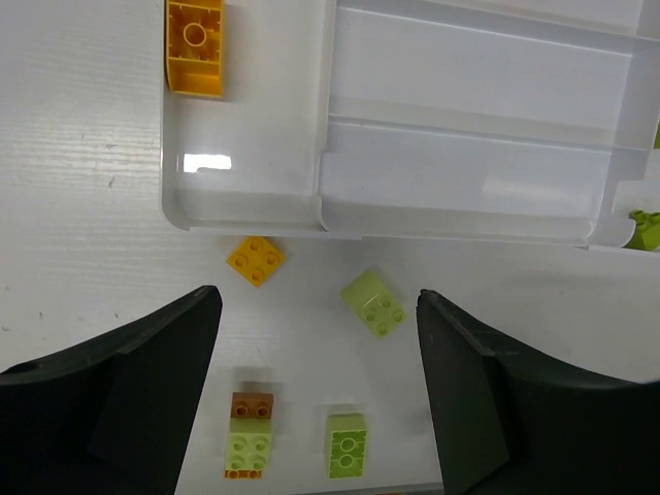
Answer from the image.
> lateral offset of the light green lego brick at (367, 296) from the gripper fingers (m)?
Right by 0.035 meters.
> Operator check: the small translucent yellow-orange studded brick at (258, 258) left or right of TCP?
Left.
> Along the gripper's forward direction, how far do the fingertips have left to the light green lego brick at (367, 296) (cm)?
9.5 centimeters.
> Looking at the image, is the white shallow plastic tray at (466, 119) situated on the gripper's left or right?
Right.
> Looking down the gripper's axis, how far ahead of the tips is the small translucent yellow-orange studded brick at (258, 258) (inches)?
4.0 inches.
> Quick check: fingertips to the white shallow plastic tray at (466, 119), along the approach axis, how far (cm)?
20.3 centimeters.
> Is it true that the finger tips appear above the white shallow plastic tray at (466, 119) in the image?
No.
